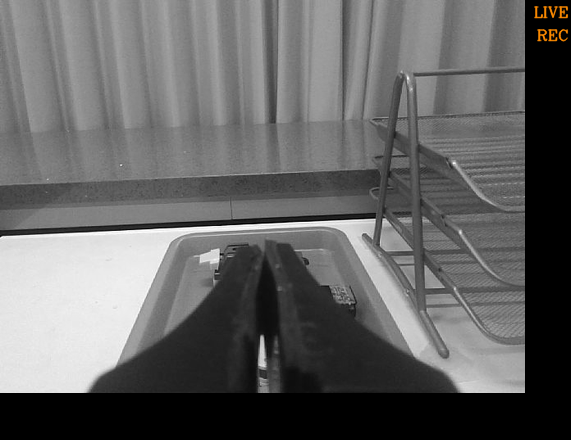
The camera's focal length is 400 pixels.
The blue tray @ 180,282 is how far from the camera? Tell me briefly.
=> 21.3 inches from the camera.
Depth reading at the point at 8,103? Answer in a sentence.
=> The point at 8,103 sits about 50.1 inches away.
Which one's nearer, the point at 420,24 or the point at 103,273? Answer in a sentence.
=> Pretty sure it's the point at 103,273.
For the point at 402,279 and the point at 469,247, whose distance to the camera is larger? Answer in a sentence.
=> The point at 402,279 lies farther out.
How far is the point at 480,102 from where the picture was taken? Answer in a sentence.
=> It's 50.5 inches away.
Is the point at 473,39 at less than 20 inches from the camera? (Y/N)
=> N
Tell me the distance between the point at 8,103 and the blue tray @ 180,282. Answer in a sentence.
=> They're about 42.2 inches apart.
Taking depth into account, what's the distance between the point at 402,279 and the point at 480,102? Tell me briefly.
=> Around 39.8 inches, point to point.
